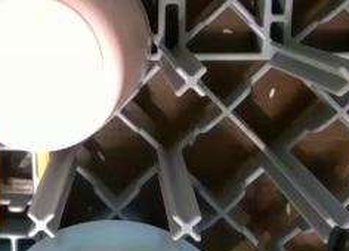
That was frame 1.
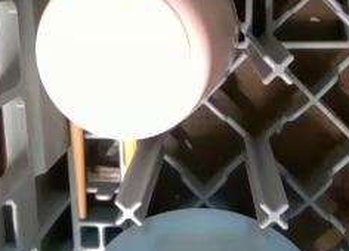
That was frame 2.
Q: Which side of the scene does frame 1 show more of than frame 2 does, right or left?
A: right
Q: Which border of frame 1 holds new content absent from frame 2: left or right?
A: right
